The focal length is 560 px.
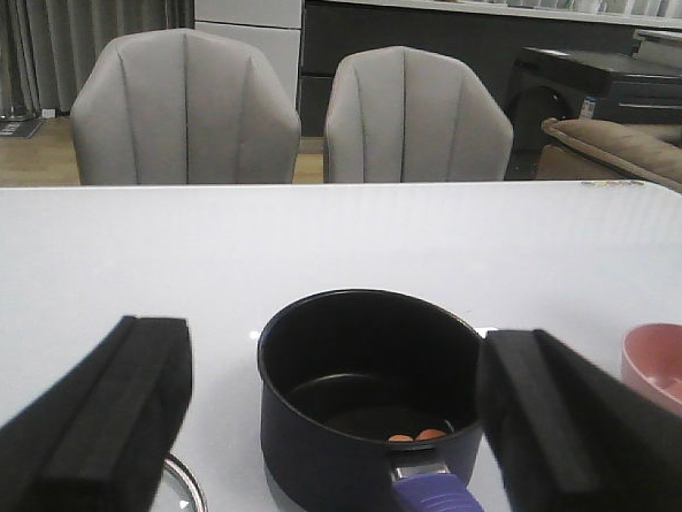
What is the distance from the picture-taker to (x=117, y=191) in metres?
0.817

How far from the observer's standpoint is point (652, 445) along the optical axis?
7.2 cm

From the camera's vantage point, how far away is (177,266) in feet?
2.126

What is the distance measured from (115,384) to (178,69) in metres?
1.278

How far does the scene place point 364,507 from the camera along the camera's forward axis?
356 millimetres

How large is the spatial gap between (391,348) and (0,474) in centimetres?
41.7

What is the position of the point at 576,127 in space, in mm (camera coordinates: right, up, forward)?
(744, 407, 1780)

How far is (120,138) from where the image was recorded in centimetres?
117.9

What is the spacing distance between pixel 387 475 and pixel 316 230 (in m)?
0.462

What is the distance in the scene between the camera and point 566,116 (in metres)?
2.021

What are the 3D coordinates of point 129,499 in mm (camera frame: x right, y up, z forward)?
(-29, -33, 80)

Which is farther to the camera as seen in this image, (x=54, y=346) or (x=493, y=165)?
(x=493, y=165)

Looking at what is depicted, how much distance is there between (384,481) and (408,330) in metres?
0.143

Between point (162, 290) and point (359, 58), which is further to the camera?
point (359, 58)

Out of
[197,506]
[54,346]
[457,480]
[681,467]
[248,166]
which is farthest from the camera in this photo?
[248,166]

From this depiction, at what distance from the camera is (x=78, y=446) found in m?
0.074

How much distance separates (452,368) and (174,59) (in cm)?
105.4

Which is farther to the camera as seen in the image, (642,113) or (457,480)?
(642,113)

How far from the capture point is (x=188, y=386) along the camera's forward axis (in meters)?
0.105

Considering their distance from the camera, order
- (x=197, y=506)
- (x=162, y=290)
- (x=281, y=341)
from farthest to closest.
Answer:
(x=162, y=290)
(x=281, y=341)
(x=197, y=506)

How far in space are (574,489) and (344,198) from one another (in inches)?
31.84

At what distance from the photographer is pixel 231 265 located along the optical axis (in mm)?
663

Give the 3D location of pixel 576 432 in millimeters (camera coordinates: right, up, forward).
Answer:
(34, -26, 85)
